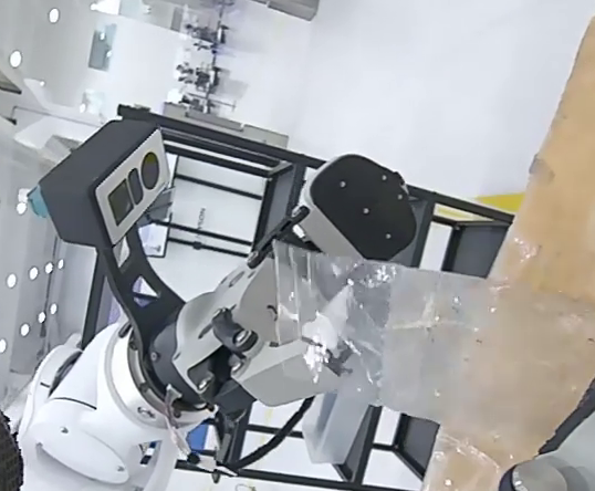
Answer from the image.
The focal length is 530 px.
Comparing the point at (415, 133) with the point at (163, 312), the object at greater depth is the point at (415, 133).
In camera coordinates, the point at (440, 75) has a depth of 223 centimetres.
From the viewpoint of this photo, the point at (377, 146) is 275 centimetres away.
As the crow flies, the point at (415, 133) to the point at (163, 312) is 217 centimetres.
